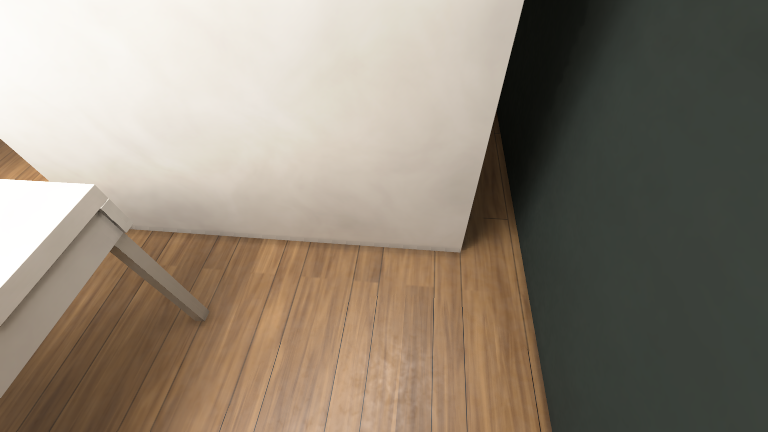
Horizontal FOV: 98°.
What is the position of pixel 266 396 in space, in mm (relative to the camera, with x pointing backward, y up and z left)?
(-1307, -708, 461)

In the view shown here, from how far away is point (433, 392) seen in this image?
50.89 inches

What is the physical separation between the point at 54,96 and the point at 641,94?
186.6 centimetres

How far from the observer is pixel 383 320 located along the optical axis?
148.2 cm

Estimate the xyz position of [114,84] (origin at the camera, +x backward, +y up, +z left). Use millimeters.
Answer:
(-1134, 448, 917)

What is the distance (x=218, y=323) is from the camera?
59.17 inches

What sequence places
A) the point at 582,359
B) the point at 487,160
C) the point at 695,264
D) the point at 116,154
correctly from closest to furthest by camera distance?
the point at 695,264 → the point at 582,359 → the point at 116,154 → the point at 487,160

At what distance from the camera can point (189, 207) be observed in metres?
1.644

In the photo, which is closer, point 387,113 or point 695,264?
point 695,264

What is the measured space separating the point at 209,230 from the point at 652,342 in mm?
1868

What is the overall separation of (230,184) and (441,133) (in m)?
0.948

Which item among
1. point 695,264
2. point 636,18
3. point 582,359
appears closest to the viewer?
point 695,264

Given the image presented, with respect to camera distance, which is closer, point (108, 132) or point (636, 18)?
point (636, 18)

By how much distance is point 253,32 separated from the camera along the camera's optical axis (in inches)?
37.24

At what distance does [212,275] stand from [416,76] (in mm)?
1365

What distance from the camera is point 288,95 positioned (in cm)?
109.2

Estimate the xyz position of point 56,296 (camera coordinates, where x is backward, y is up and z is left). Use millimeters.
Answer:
(-869, -210, 855)

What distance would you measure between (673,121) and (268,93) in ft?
3.562

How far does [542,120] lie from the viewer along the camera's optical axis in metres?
1.485

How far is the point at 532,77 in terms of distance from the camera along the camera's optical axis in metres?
1.662

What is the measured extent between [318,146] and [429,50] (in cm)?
52.9

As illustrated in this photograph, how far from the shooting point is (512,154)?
194.0 cm
